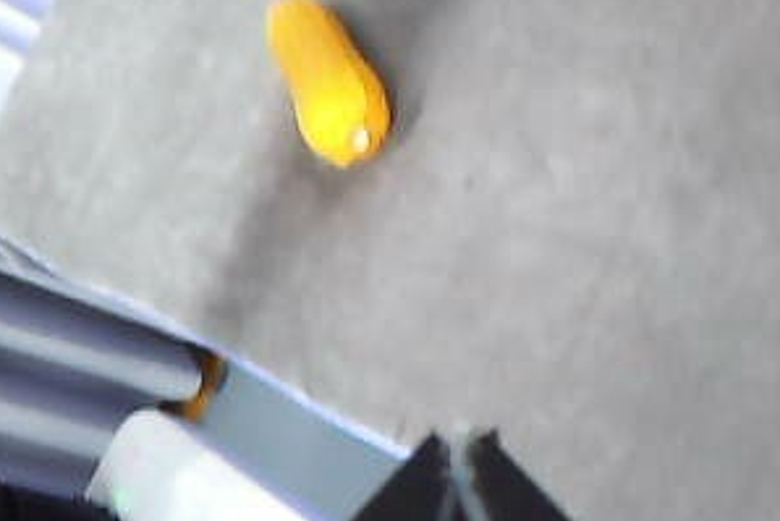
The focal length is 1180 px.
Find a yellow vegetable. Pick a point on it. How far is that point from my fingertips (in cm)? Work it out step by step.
Where the fingertips would meet: pixel (467, 459), depth ≈ 13.4 cm
Yellow vegetable: pixel (325, 77), depth ≈ 57.7 cm
Forward = object depth - fingertip depth = 57.7 - 13.4 = 44.3 cm
Right of the fingertips ≈ -7.0 cm
Down from the fingertips ≈ -10.2 cm
Straight-line distance = √(forward² + right² + down²) = √(44.3² + (-7.0)² + (-10.2)²) = 46.0 cm
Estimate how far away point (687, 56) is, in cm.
48.2
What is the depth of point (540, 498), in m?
0.11
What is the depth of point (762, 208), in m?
0.43
